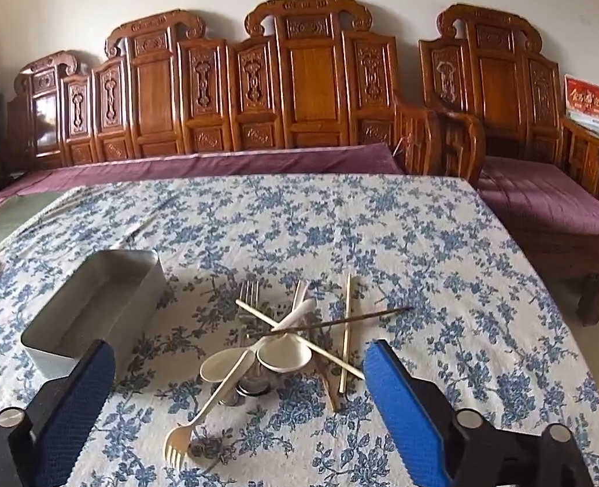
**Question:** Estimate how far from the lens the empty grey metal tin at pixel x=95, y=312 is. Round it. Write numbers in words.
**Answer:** forty-three centimetres

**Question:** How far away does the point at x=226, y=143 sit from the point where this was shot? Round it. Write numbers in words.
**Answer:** one hundred forty-five centimetres

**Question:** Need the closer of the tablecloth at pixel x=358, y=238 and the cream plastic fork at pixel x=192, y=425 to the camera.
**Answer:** the cream plastic fork

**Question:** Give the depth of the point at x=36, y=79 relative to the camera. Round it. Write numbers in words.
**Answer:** one hundred forty-two centimetres

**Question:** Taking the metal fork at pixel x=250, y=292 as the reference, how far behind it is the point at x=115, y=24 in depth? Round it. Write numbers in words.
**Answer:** eighty-five centimetres

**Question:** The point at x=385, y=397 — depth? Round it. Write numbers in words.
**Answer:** ten centimetres

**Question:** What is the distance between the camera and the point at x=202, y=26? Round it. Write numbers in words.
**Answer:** one hundred thirty centimetres

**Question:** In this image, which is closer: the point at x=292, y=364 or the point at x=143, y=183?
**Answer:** the point at x=292, y=364

